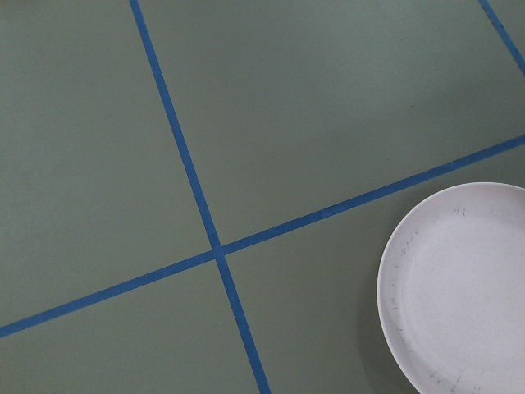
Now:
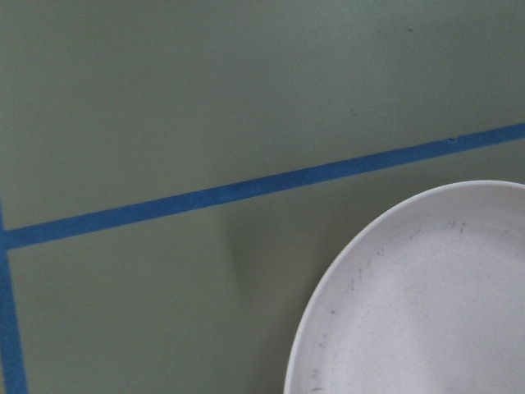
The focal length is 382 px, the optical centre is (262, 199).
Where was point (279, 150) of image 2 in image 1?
[349, 185]
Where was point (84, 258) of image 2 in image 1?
[260, 255]
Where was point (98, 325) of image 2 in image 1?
[273, 287]
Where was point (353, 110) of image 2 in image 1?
[387, 157]
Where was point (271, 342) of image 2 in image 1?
[364, 288]
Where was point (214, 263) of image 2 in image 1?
[326, 250]
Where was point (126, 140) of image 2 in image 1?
[271, 193]
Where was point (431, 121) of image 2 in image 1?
[434, 155]
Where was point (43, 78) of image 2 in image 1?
[226, 169]
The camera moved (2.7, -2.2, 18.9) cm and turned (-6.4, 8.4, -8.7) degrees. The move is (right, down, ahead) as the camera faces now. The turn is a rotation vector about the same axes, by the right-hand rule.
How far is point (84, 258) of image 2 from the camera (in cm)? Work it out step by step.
Same point in image 1: (260, 255)
Lens distortion: small
Corrected for the turn = (260, 255) rotated by (6.4, -8.4, 8.7) degrees = (199, 207)
Shift in x = 199 - 84 = 115 px
Pixels from centre = 199 - 262 = -63 px
Depth = (focal length * move right - pixels from centre * move ahead) / shift = (382 * 2.7 - (-63) * 18.9) / 115 = (1031.4 - (-1190.7)) / 115 = 2222.1 / 115 = 19.3 cm
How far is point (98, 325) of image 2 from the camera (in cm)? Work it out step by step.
Same point in image 1: (273, 287)
Lens distortion: small
Corrected for the turn = (273, 287) rotated by (6.4, -8.4, 8.7) degrees = (207, 240)
Shift in x = 207 - 98 = 109 px
Pixels from centre = 207 - 262 = -55 px
Depth = (focal length * move right - pixels from centre * move ahead) / shift = (382 * 2.7 - (-55) * 18.9) / 109 = (1031.4 - (-1039.5)) / 109 = 2070.9 / 109 = 19.0 cm
